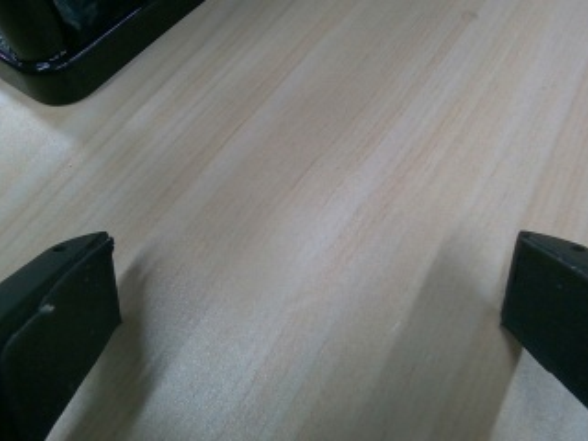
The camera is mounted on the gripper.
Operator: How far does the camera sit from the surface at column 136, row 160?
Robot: 0.114 m.
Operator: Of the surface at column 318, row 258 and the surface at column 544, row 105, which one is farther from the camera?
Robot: The surface at column 544, row 105.
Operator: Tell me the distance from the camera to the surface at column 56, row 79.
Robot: 0.114 m.
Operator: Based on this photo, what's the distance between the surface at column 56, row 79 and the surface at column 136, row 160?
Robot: 0.035 m.
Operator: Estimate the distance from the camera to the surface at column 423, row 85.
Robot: 0.135 m.
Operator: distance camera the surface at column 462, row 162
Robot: 0.122 m.
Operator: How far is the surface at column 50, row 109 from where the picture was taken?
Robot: 0.120 m.
